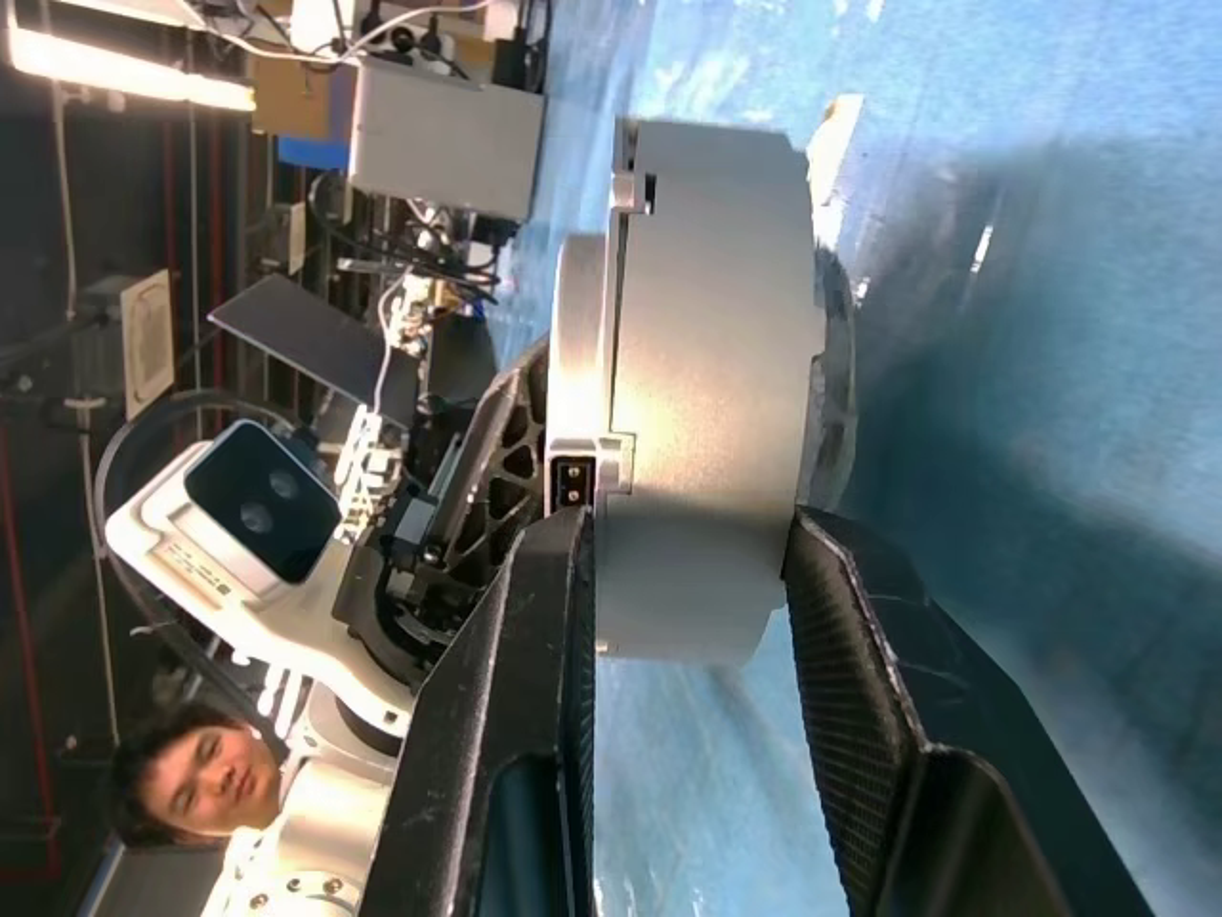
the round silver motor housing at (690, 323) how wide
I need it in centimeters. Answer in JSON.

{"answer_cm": 3.3}

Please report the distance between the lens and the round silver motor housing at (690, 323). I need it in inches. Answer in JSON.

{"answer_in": 3.5}

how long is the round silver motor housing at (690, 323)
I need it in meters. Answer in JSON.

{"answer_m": 0.076}

